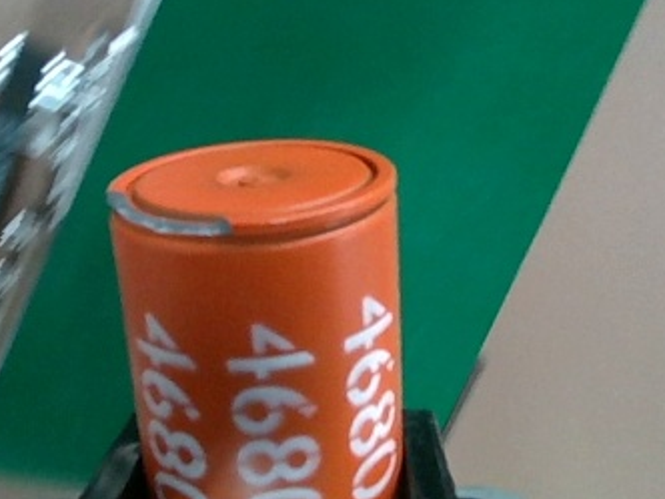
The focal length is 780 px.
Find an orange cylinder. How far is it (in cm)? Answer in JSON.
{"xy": [253, 247], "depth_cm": 10.4}
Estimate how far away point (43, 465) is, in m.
0.226
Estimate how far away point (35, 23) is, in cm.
25.8
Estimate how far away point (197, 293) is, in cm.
10.6
